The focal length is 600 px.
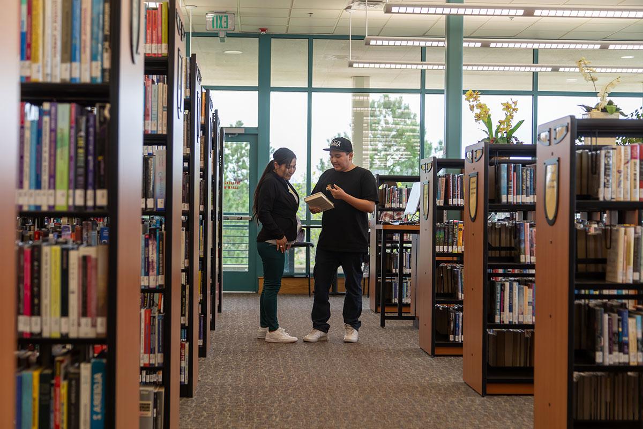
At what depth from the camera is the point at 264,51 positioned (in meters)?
9.24

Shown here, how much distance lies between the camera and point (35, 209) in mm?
1720

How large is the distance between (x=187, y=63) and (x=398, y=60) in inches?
254

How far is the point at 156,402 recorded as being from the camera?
2.66m

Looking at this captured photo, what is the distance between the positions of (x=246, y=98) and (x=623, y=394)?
7410 mm

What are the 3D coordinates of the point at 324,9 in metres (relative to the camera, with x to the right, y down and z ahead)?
(0.04, -2.78, 8.16)

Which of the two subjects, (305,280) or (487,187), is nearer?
(487,187)

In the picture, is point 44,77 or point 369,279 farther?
point 369,279

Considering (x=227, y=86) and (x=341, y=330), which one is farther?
(x=227, y=86)

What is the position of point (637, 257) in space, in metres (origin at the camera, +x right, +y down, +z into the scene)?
(1.42, 0.19, 2.70)

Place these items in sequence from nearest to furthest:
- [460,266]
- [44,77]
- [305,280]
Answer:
[44,77]
[460,266]
[305,280]

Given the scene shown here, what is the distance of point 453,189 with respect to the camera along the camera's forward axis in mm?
5309

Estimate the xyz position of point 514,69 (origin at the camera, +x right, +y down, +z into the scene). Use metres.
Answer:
(2.82, -2.12, 8.78)

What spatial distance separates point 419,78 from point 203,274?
6039 mm

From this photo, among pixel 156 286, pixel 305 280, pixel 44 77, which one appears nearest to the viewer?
pixel 44 77

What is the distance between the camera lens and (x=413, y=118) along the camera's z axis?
9461 millimetres

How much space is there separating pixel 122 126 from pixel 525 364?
3.26m

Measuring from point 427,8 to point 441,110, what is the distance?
339cm

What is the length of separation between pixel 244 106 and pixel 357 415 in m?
6.73

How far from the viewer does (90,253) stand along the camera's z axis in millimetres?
1726

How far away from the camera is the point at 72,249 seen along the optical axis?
172cm

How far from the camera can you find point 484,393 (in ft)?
12.2

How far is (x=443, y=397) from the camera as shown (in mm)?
3688
